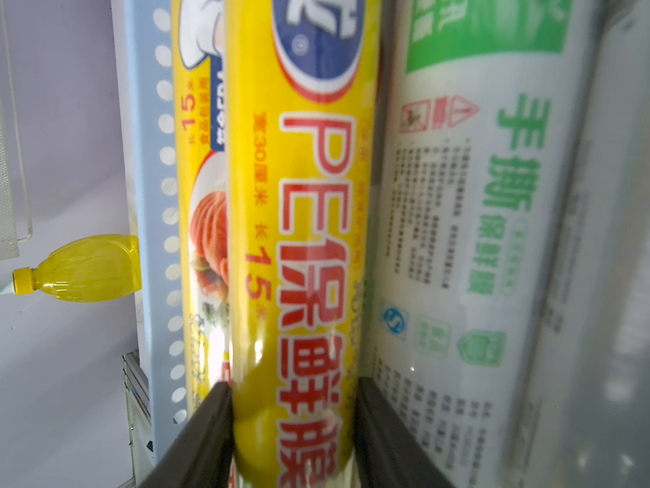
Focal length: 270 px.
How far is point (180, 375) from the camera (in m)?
0.182
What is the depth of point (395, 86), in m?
0.078
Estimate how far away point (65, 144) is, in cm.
45.7
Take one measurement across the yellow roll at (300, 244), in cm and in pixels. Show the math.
Physical size ≈ 3.6 cm
Edge pixels: (228, 244), (365, 244)
Apparent size = 365 - 228 = 137 px
